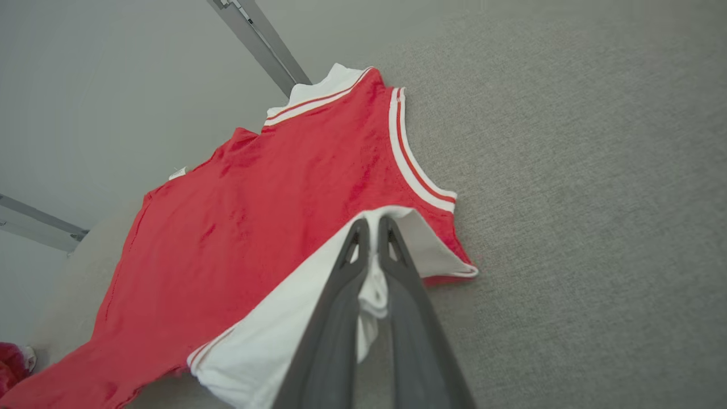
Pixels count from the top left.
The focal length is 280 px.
<question>nearer the camera? the point at 672,205 or the point at 642,54
A: the point at 642,54
B: the point at 672,205</question>
<answer>B</answer>
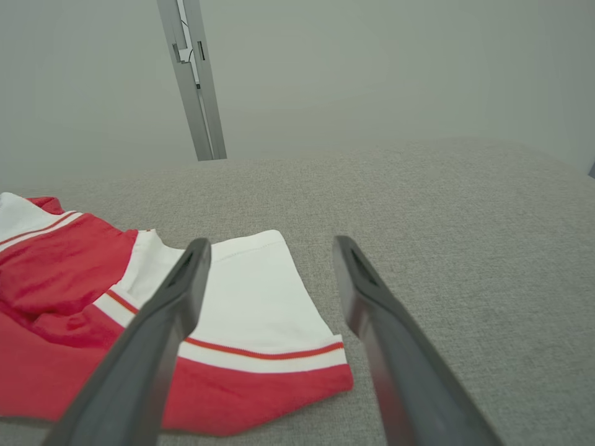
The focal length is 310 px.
<question>nearer the camera? the point at 393,322 or the point at 167,65
A: the point at 393,322
B: the point at 167,65</question>
<answer>A</answer>
